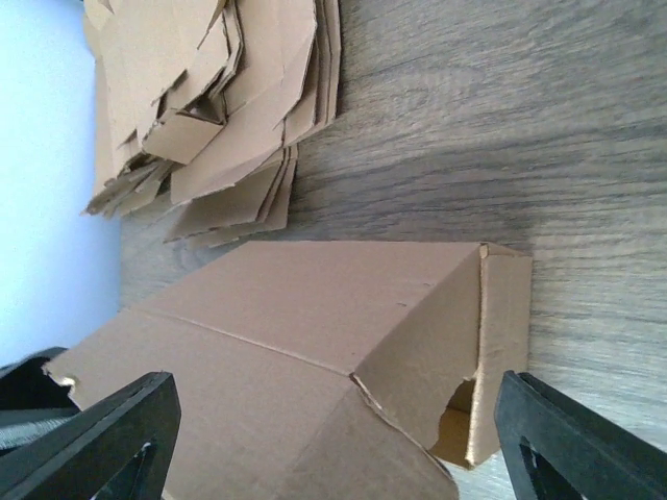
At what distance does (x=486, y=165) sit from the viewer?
22.3 cm

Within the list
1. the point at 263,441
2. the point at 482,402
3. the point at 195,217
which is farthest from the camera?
the point at 195,217

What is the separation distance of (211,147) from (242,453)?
0.36 m

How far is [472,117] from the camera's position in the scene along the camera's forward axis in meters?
0.23

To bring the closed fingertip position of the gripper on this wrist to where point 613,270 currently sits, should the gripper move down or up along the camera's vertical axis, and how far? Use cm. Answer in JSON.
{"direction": "up", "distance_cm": 2.5}

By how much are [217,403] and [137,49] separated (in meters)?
0.54

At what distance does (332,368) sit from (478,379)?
0.08 m

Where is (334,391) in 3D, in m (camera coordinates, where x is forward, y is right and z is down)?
(0.123, 0.001, 0.043)

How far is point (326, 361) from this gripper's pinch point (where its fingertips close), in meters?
0.04

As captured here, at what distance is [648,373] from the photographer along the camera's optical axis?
6.72 inches

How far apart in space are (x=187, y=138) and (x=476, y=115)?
0.958ft

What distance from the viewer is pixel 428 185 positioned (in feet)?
0.82

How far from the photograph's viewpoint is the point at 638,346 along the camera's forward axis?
17.4 cm

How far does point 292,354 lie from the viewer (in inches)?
5.78

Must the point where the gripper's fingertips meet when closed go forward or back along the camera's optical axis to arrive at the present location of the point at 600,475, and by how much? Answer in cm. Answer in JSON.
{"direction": "back", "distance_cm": 3.5}

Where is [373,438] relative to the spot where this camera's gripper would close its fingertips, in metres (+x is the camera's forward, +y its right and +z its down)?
(0.023, 0.011, 0.021)

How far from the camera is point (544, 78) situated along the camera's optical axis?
0.20m

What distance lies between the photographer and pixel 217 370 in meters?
0.16

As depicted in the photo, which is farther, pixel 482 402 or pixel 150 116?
pixel 150 116

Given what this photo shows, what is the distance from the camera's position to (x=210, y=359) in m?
0.16

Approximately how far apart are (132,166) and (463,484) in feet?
1.57

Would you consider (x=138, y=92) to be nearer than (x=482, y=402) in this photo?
No

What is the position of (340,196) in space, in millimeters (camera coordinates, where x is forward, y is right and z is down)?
(303, 7, -40)

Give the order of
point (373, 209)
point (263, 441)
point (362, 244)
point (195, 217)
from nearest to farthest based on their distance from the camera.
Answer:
point (263, 441) → point (362, 244) → point (373, 209) → point (195, 217)

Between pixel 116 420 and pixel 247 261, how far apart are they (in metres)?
0.19

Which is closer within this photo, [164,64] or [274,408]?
[274,408]

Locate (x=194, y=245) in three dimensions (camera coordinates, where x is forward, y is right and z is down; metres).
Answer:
(0.431, -0.146, -0.005)
